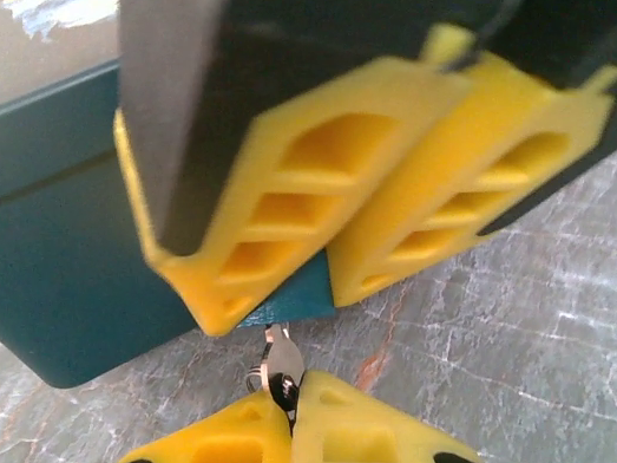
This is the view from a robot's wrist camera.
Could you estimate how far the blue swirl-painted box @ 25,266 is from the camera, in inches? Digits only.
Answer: 4.0
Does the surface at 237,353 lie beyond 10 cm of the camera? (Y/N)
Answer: Y
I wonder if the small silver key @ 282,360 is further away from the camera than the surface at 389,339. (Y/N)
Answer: N
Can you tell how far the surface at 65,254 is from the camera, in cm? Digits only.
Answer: 10.4
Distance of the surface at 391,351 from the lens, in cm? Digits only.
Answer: 14.0
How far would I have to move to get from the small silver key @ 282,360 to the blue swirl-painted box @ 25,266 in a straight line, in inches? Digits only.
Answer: 2.4
